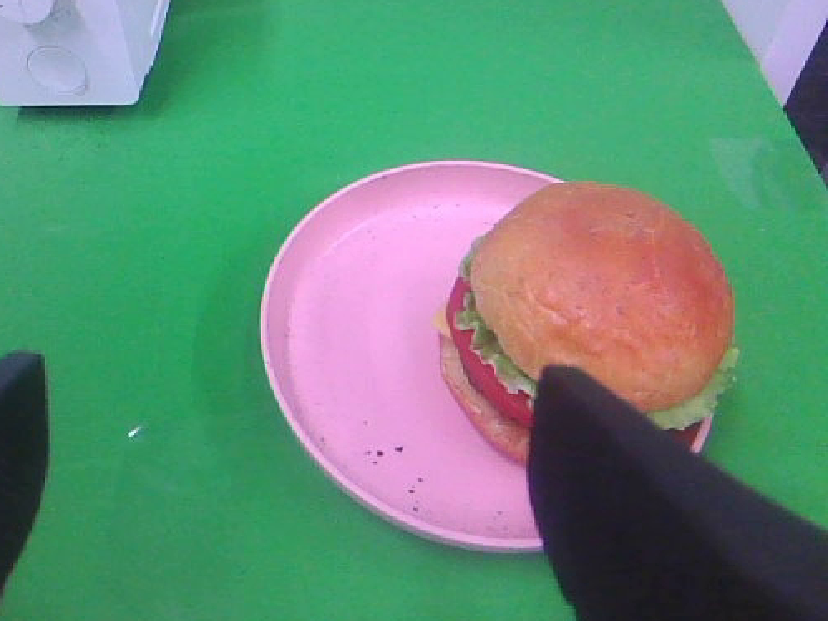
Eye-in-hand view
TCP to the burger near x=594, y=306 along tool axis: 7 inches
forward end effector travel left to the pink plate near x=355, y=332: 10 inches
the burger near x=594, y=306 sideways correction: Right: 4 inches
the pink plate near x=355, y=332 horizontal side vs hand: Right
